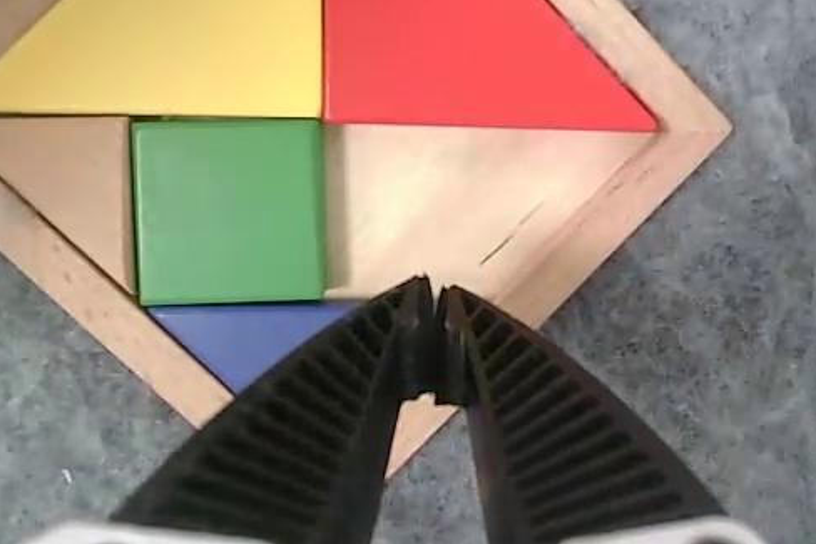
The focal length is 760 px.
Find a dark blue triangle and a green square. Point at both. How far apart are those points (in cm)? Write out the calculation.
Dark blue triangle: at (234, 337), depth: about 15.6 cm
Green square: at (228, 210), depth: about 15.4 cm
Gap across the image: about 2.6 cm
Depth gap = 15.6 - 15.4 = 0.2 cm
Straight-line distance = sqrt(gap across the image^2 + depth gap^2) = sqrt(2.6^2 + 0.2^2) = 2.6 cm
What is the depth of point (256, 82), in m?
0.151
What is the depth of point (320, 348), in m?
0.112
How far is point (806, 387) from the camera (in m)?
0.177
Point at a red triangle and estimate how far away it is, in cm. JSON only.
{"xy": [435, 2], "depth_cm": 15.4}
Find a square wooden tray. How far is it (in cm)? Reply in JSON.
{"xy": [678, 141], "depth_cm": 16.5}
